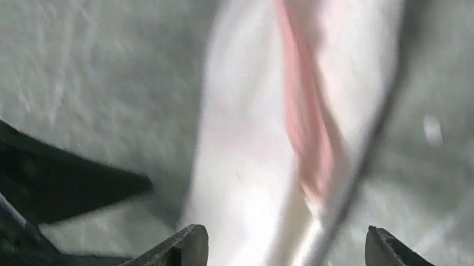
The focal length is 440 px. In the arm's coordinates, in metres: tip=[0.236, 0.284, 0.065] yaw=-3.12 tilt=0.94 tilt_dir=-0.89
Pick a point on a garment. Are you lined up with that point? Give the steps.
Garment: pixel (300, 70)
Where the gripper would land if lowered vertically: (365, 209)
Offset right in the picture ≈ -0.021 m
Offset up in the picture ≈ 0.057 m
Picture right, in the arm's axes = (cos(yaw), sin(yaw)) = (cos(-3.12), sin(-3.12)) = (-1.000, -0.022)
Picture up, in the arm's axes = (-sin(yaw), cos(yaw)) = (0.022, -1.000)
Move = offset right × picture right + offset up × picture up = -0.021 × (-1.000, -0.022) + 0.057 × (0.022, -1.000) = (0.022, -0.057) m
Target = tip + move = (0.236, 0.284) + (0.022, -0.057) = (0.258, 0.227) m
Length of the move = √(0.022² + (-0.057)²) = 0.061 m
Lined up (within 0.02 m)? 0.061 ≥ 0.02, so no
